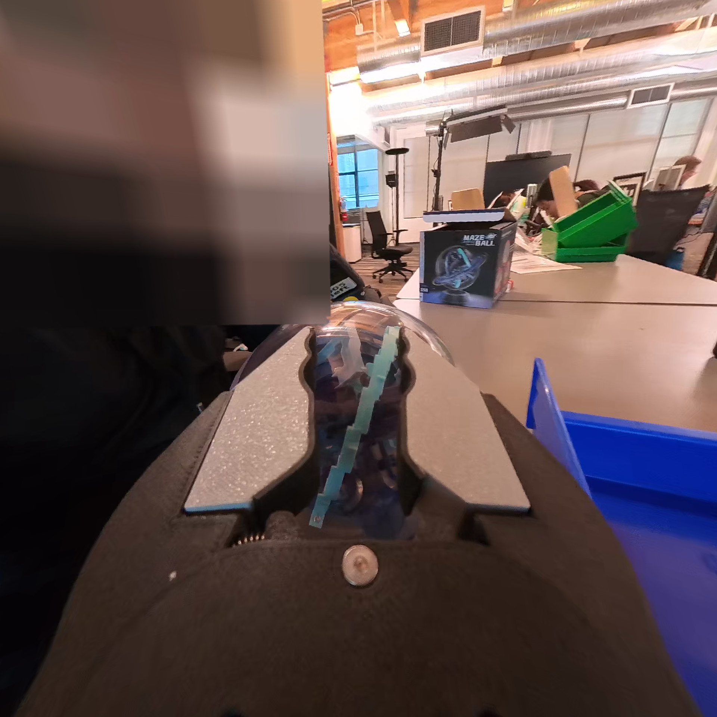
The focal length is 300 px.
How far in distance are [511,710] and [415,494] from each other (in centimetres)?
3.8

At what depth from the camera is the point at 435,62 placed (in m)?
3.74

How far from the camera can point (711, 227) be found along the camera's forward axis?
1.40 metres

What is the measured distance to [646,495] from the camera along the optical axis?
231mm

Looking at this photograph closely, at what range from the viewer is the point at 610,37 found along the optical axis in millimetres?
4740

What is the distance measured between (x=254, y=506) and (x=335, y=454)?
85mm

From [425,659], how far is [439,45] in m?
5.08

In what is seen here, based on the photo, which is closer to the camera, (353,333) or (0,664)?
(353,333)

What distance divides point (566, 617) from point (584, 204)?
1706 mm

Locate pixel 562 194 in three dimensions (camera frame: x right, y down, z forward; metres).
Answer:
(0.908, -0.729, 1.336)

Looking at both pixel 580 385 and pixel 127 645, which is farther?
pixel 580 385

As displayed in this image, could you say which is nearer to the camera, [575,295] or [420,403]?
[420,403]

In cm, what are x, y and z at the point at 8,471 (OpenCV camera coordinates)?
(-25.5, 8.2, 21.9)

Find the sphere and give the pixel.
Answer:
(427, 337)

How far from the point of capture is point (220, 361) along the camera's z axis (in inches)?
15.58

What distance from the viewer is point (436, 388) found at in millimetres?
95

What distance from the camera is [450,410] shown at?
0.285ft

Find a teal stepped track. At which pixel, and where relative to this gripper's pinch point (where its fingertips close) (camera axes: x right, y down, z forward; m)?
(368,407), offset (0.005, 0.037, -0.014)

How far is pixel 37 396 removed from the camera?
22.0cm

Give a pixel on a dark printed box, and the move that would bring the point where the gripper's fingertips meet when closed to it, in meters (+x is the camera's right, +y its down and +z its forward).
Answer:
(465,264), offset (0.234, -0.191, 0.503)
